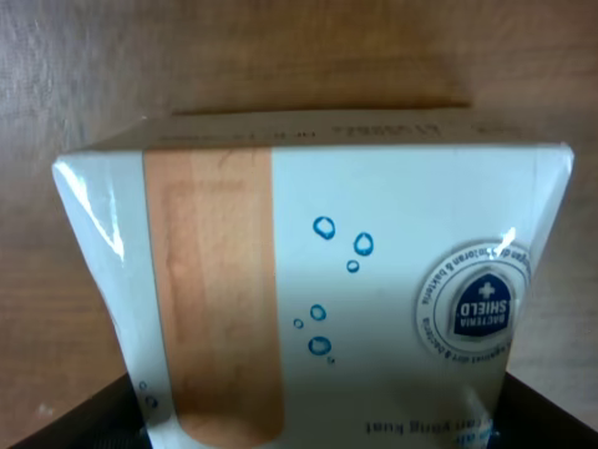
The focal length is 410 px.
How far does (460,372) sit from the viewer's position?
0.065 meters

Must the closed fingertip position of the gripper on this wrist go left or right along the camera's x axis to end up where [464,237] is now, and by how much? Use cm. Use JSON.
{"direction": "right", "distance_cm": 1.8}

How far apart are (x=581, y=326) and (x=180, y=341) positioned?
11.5cm

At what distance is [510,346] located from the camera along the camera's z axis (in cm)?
6.4

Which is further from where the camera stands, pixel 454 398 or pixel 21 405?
pixel 21 405

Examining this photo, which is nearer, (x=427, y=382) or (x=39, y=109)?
(x=427, y=382)

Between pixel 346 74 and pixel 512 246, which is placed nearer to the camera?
pixel 512 246

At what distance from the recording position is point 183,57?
0.307ft

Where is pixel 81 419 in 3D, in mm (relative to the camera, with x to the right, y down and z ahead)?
(-33, 30, 64)

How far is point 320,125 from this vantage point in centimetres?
7.4

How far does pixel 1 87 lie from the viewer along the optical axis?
3.88 inches

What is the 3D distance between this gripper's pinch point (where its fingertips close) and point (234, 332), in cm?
3.7

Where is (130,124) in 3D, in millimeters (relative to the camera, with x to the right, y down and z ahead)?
(-40, -24, 100)

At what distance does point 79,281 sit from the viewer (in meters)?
0.118

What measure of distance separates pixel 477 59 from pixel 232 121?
2.27 inches

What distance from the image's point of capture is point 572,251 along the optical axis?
10.6cm

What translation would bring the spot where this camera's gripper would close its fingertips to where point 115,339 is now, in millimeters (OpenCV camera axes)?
(-62, 0, 31)

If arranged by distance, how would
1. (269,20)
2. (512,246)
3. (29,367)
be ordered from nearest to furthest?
(512,246) < (269,20) < (29,367)

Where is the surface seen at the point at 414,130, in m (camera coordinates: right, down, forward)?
(0.019, -0.016, 0.066)

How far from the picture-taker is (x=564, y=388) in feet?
0.409

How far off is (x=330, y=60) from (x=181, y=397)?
0.248 ft

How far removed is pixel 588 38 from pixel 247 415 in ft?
0.354

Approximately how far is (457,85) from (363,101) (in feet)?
0.074

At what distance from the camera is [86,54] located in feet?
0.311

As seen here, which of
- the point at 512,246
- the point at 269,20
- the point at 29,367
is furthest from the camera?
the point at 29,367

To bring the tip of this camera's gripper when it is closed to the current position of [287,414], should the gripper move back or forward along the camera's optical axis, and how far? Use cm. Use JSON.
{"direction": "back", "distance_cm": 2.4}
